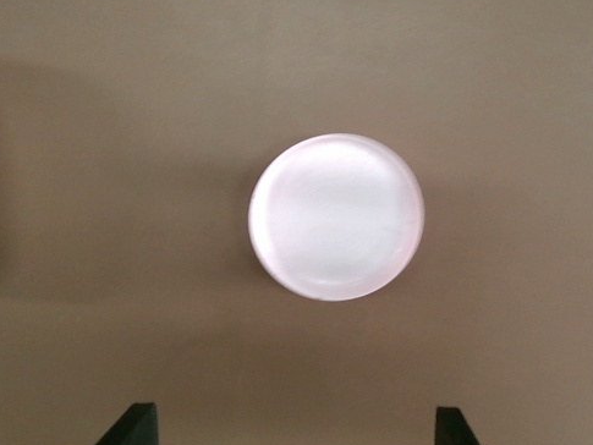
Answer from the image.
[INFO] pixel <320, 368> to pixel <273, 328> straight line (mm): 80
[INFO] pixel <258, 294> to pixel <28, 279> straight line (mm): 262
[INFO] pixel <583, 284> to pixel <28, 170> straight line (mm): 642
